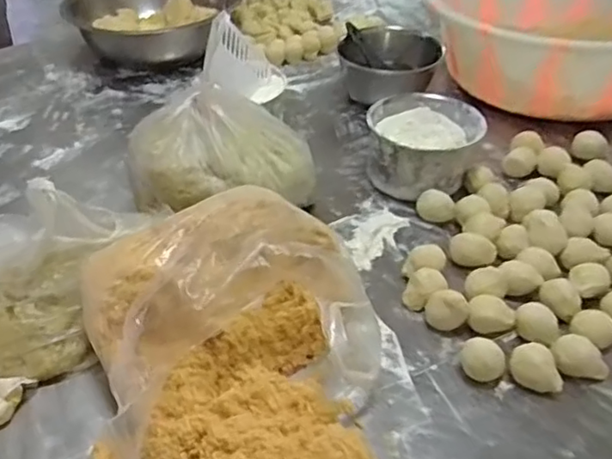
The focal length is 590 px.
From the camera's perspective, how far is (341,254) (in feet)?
2.108

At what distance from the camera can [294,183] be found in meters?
0.767

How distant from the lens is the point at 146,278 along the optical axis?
560 millimetres

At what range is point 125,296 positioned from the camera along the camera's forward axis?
1.823ft

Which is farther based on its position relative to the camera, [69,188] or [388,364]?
[69,188]

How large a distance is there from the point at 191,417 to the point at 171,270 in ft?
0.464

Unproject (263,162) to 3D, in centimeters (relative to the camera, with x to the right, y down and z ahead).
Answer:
(-5.8, -8.1, 74.8)

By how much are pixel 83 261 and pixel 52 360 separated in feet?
0.368

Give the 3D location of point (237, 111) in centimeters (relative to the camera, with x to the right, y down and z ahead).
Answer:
(-9.4, -15.0, 77.9)

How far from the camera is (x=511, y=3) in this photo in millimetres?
1304

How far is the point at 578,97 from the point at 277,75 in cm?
45.1

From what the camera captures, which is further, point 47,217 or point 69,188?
point 69,188

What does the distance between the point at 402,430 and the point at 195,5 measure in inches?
40.71

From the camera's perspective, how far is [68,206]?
0.575 meters

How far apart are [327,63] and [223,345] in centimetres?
75.1

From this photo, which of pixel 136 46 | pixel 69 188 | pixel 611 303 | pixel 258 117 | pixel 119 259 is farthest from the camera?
pixel 136 46

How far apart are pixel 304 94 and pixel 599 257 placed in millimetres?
550

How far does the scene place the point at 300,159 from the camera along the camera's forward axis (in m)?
0.801

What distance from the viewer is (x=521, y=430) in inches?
23.09

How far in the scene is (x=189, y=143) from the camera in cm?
72.7

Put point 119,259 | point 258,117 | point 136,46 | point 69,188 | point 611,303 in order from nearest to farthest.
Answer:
point 119,259 < point 611,303 < point 258,117 < point 69,188 < point 136,46

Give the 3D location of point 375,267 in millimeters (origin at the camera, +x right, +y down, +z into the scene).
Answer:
(79, 50, 752)
